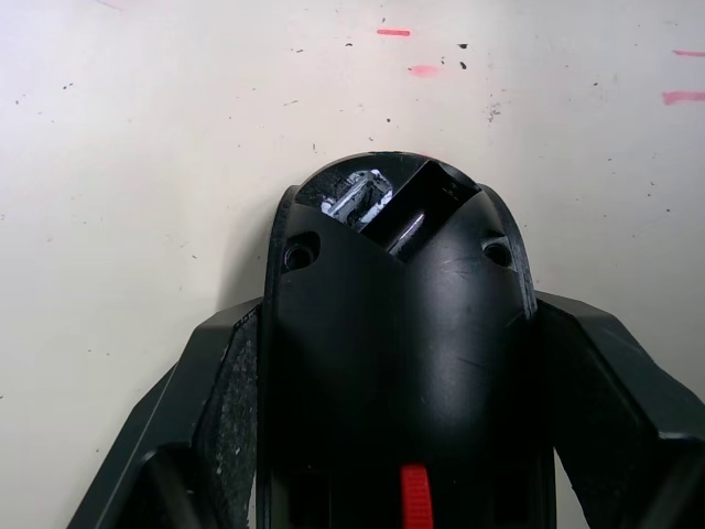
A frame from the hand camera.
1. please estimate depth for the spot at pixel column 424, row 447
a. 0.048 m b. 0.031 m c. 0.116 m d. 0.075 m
d
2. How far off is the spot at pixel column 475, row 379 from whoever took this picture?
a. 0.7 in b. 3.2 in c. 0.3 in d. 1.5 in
b
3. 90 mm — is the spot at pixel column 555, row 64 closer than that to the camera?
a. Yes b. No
b
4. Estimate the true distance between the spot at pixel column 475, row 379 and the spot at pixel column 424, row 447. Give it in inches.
0.6 in
